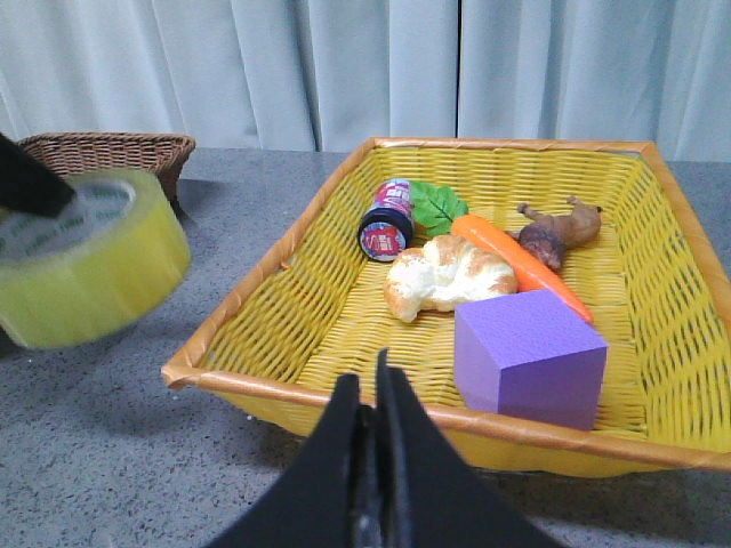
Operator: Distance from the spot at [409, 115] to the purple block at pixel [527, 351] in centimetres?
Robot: around 50.6cm
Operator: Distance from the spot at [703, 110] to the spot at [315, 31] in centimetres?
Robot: around 46.6cm
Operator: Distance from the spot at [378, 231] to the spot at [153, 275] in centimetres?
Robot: around 22.3cm
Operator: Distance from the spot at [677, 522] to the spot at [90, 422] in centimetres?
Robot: around 34.7cm
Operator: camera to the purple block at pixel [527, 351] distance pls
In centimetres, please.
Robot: around 29.0cm
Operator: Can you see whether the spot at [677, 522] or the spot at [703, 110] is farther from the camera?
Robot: the spot at [703, 110]
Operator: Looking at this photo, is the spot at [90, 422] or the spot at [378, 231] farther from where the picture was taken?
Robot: the spot at [378, 231]
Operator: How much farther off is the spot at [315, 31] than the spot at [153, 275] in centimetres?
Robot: around 40.3cm
